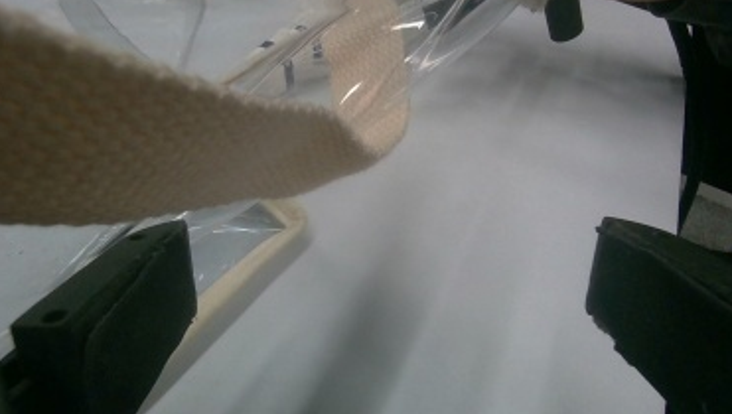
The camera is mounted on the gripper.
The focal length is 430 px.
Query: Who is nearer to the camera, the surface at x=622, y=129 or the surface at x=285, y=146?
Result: the surface at x=285, y=146
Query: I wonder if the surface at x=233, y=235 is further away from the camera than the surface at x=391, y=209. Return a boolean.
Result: false
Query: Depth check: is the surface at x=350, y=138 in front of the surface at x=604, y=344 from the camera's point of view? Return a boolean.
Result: true
